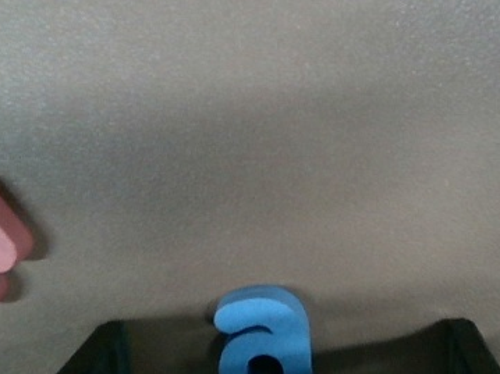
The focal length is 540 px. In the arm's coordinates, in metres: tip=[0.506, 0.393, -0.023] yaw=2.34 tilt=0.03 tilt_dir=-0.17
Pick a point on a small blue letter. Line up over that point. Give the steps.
Small blue letter: pixel (268, 353)
Spot straight below the gripper: (289, 330)
Gap right in the picture ≈ -0.003 m
Gap up in the picture ≈ 0.007 m, after correcting for the viewing angle (in raw pixels, the point is below the landing spot)
Picture right, in the arm's axes = (cos(yaw), sin(yaw)) = (cos(2.34), sin(2.34)) = (-0.696, 0.718)
Picture up, in the arm's axes = (-sin(yaw), cos(yaw)) = (-0.718, -0.696)
Move = gap right × picture right + gap up × picture up = -0.003 × (-0.696, 0.718) + 0.007 × (-0.718, -0.696) = (-0.003, -0.007) m
Goal = tip + move = (0.506, 0.393) + (-0.003, -0.007) = (0.503, 0.386) m
Distance to move = √((-0.003)² + (-0.007)²) = 0.008 m
Lined up already (within 0.02 m)? 0.008 < 0.02, so yes
